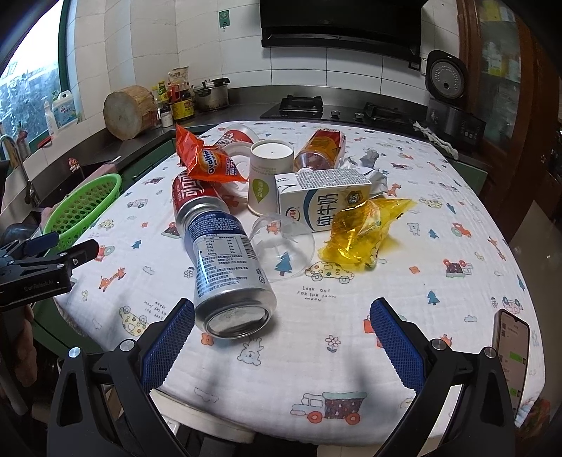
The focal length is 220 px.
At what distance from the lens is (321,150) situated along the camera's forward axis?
304 mm

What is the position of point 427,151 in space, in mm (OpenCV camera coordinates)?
(453, -270, 514)

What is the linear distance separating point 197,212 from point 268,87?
4.139ft

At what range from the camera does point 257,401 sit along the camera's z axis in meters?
0.131

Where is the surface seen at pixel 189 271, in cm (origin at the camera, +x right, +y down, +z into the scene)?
(-10.2, 3.6, 22.8)

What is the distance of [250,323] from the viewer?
155 millimetres

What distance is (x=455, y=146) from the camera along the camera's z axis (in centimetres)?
65.8

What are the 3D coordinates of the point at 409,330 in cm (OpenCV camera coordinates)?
(5.5, 3.9, 7.4)

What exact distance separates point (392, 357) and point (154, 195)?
0.424 m

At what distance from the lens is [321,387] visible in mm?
137

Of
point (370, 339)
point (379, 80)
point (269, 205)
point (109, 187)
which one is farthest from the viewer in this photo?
point (379, 80)

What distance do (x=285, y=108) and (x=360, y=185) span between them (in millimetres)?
878

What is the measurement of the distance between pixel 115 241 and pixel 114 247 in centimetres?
1.4

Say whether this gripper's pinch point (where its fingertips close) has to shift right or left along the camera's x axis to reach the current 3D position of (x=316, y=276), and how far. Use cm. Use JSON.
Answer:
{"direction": "right", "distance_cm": 3.6}

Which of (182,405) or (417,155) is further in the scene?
(417,155)

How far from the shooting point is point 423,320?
0.169 metres

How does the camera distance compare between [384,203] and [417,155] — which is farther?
[417,155]

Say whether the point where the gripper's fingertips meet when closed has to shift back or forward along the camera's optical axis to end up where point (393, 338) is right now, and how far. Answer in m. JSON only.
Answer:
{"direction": "back", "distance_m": 0.049}

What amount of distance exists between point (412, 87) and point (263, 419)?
1.520 meters

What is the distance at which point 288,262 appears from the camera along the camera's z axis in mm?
233

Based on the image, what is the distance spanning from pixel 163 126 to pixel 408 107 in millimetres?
1412

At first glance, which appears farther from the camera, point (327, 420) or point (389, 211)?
point (389, 211)

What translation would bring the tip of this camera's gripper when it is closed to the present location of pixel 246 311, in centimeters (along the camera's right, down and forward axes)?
(-2.4, 1.3, 1.1)

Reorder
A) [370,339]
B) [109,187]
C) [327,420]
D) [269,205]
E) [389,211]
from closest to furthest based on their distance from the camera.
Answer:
1. [327,420]
2. [370,339]
3. [389,211]
4. [269,205]
5. [109,187]

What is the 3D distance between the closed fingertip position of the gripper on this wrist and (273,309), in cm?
3.2

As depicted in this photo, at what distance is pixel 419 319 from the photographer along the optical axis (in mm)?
170

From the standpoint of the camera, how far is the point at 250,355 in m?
0.160
